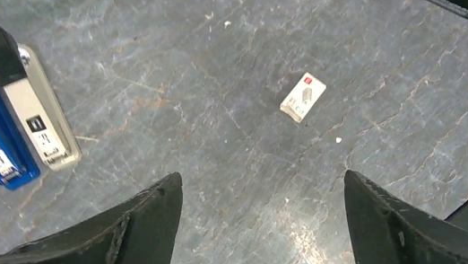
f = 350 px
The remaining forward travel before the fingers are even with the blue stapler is 0.123 m.
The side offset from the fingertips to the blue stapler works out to 0.247 m left.
